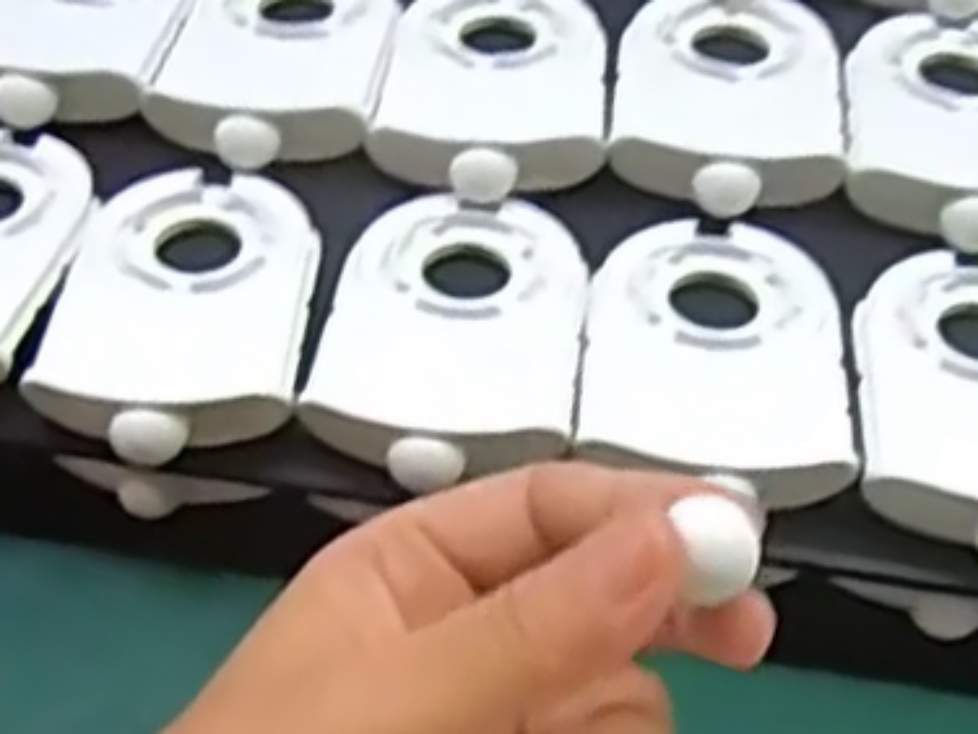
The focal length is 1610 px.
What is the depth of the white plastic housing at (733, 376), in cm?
36.3
